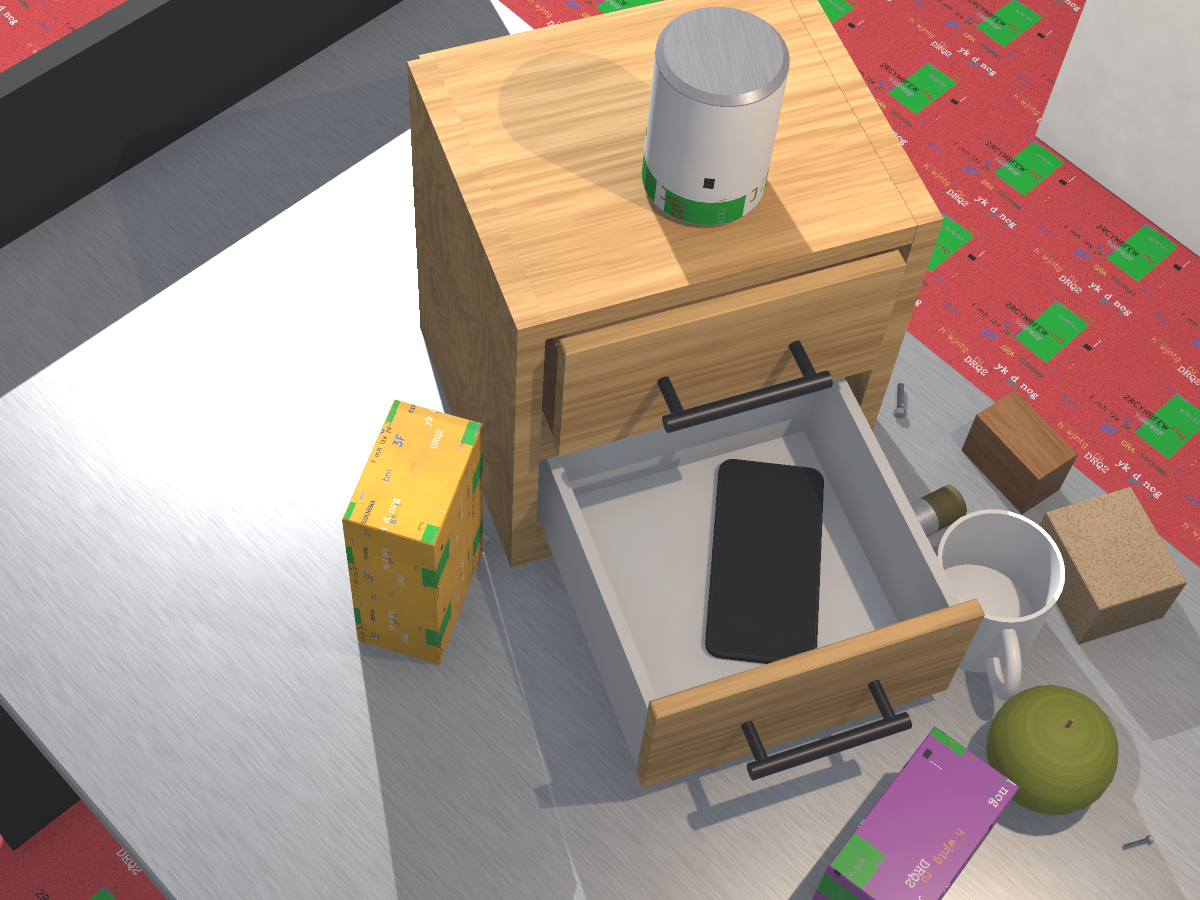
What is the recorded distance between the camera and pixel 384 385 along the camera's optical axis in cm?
134.3

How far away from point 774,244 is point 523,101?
0.18 m

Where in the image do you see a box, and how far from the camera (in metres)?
(415, 530), 1.092 metres

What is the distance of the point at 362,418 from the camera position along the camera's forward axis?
1327mm

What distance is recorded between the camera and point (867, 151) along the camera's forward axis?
3.659ft

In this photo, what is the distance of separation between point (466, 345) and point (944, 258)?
1.52m

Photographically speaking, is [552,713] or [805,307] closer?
[805,307]

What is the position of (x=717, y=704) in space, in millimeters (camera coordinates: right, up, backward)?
(70, -151, -1090)

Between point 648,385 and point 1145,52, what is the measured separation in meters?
1.61

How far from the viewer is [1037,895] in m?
1.17

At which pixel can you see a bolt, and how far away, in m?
(900, 402), 1.352 m

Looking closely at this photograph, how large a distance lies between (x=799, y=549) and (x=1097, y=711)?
22.5cm

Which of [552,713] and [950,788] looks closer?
[950,788]

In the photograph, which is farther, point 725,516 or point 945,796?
point 725,516

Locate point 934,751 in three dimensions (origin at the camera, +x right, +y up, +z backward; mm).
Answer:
(206, -186, -1132)

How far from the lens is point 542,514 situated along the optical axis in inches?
49.36

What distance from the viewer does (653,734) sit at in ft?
3.59

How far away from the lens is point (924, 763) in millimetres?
1127

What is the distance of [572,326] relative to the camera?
3.436 ft
